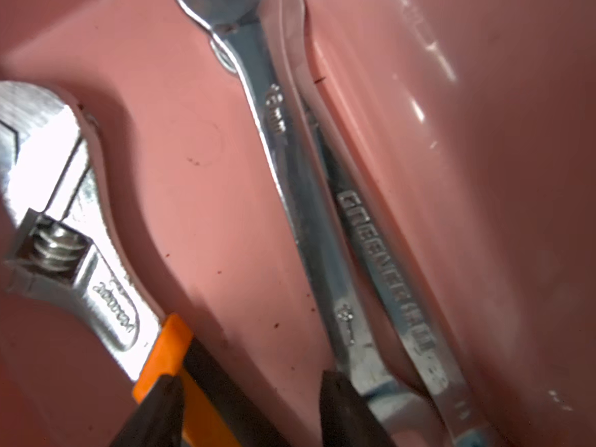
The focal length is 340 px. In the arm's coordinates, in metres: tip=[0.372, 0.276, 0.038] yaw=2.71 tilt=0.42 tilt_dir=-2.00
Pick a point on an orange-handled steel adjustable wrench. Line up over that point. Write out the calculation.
Orange-handled steel adjustable wrench: at (69, 219)
Going straight down, the gripper lands at: (256, 359)
Error right in the image: about -0.054 m
Error up in the image: about 0.043 m
Image right, in the arm's axes = (cos(yaw), sin(yaw)) = (cos(2.71), sin(2.71)) = (-0.908, 0.418)
Image up, in the arm's axes = (-sin(yaw), cos(yaw)) = (-0.418, -0.908)
Move = error right * image right + error up * image up = -0.054 * (-0.908, 0.418) + 0.043 * (-0.418, -0.908) = (0.031, -0.062) m
New position = tip + move = (0.372, 0.276) + (0.031, -0.062) = (0.403, 0.214) m
Length of the move = sqrt(0.031^2 + (-0.062)^2) = 0.069 m
Lined up before moving (within 0.02 m)? 0.069 >= 0.02, so no
